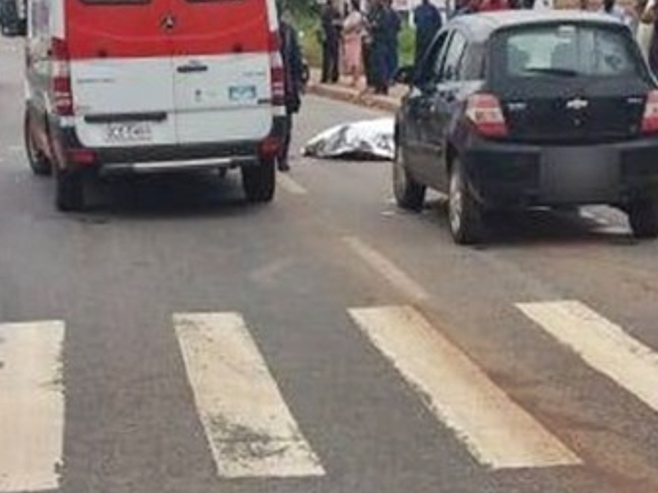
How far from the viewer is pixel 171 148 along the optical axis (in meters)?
14.3

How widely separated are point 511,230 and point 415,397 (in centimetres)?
574

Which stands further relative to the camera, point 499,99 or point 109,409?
point 499,99

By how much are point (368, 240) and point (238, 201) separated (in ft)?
8.92

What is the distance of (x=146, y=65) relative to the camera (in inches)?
557

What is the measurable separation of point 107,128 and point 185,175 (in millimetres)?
3220

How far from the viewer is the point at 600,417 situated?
7.49 metres

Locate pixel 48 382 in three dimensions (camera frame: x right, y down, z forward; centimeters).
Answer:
(-138, 67, 807)

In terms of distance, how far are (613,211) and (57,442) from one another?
8582mm

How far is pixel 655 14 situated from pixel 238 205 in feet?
17.2

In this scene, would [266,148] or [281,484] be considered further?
[266,148]

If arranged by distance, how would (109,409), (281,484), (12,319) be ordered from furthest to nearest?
(12,319), (109,409), (281,484)

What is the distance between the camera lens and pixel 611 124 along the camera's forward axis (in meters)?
12.4

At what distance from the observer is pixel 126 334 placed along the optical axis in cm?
925

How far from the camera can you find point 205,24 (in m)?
14.3

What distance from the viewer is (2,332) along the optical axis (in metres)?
9.30

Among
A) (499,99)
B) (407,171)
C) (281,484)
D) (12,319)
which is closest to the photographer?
(281,484)

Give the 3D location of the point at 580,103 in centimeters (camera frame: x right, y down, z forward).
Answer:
(185, -106, 1231)

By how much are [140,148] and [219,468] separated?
7.91 meters

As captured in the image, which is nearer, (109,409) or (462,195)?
(109,409)

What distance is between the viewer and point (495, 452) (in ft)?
22.4

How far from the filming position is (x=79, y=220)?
14.2 meters

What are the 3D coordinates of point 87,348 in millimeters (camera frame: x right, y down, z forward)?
(-1307, 553, 8869)
